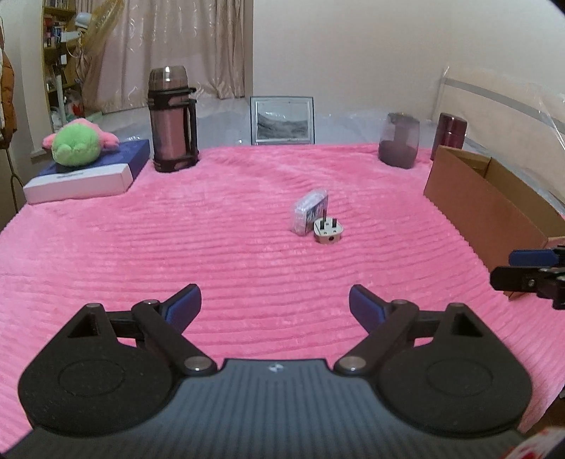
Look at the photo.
From this vantage point, how far off is the cardboard box at (477, 205)?
=> About 38.2 cm.
Does the white wall plug surpass 4.1 cm in width? (Y/N)
=> Y
distance camera the white wall plug
=> Around 43.4 cm.
Of the green plush toy and the small wrapped card pack, which lies nearer to the camera?
=> The small wrapped card pack, I think.
Depth estimate for the maroon canister, please.
=> 71.7 cm from the camera.
Camera-wise, the blue-and-white box at (85, 177) or the dark jar, which is closer?
=> The closer one is the blue-and-white box.
